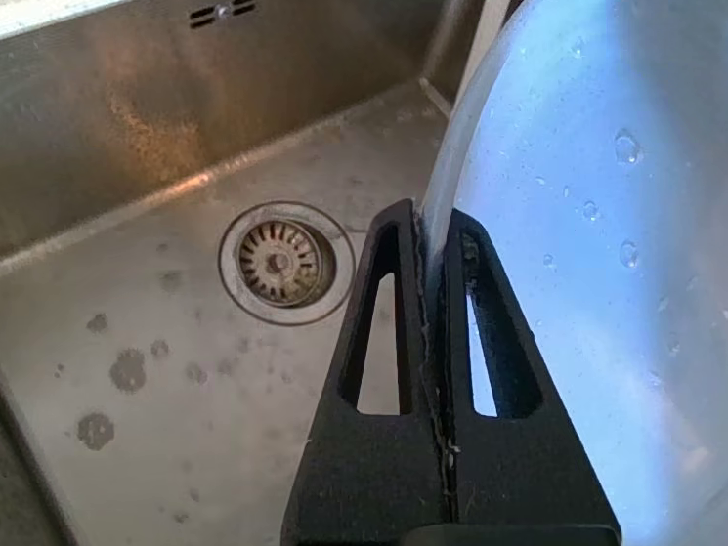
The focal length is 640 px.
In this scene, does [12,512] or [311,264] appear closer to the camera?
[12,512]

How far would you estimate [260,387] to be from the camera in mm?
487

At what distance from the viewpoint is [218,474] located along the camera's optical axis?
452 millimetres

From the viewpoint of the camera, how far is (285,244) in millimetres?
537

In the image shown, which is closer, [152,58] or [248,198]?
[152,58]

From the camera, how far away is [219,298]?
20.00 inches

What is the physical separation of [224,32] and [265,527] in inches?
13.11

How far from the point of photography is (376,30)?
0.503 meters

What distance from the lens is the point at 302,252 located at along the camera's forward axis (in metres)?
0.539

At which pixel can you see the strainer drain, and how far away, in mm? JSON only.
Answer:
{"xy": [281, 263], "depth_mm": 531}

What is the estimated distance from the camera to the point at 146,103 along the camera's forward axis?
411 mm

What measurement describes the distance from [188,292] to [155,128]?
0.133 metres

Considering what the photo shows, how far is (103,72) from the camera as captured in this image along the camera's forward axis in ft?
1.200

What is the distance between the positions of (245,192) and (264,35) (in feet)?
0.499

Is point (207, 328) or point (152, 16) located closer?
point (152, 16)

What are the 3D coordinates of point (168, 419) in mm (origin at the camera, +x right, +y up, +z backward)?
(-142, -107, -463)

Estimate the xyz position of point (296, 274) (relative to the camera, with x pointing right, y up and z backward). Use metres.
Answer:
(-0.056, -0.001, -0.531)

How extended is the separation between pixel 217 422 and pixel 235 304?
95 mm

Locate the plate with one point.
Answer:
[706, 235]
